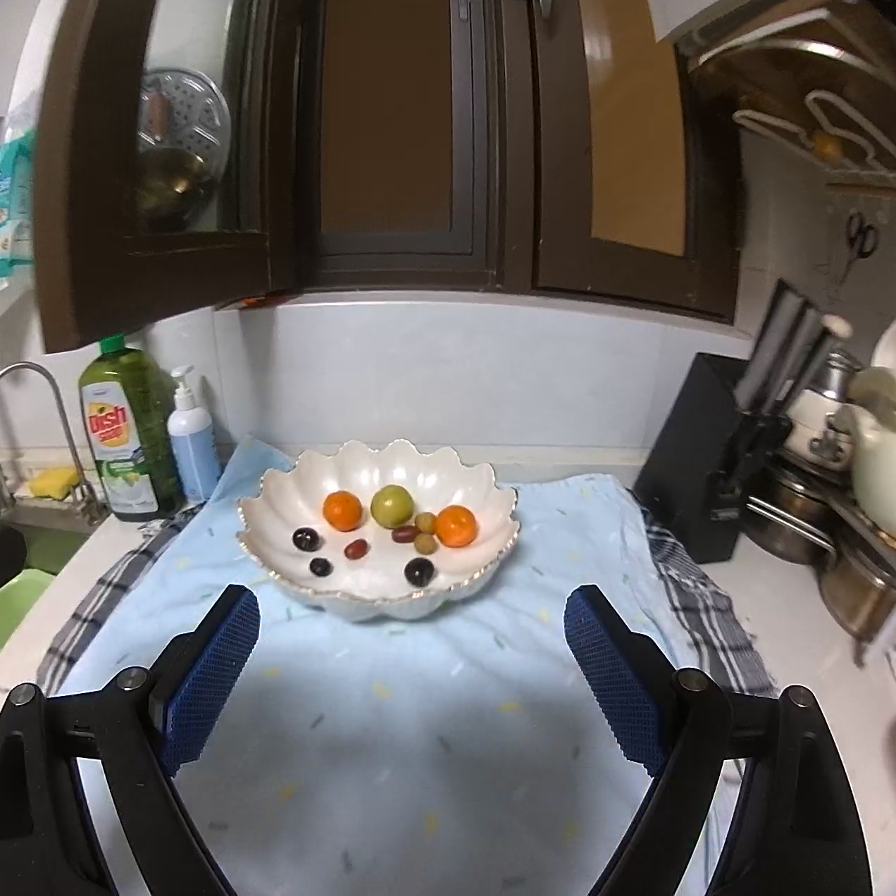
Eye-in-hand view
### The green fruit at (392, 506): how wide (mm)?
Roughly 49 mm

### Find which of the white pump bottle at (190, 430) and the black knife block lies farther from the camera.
The white pump bottle

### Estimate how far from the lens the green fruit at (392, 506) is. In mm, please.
Roughly 477 mm

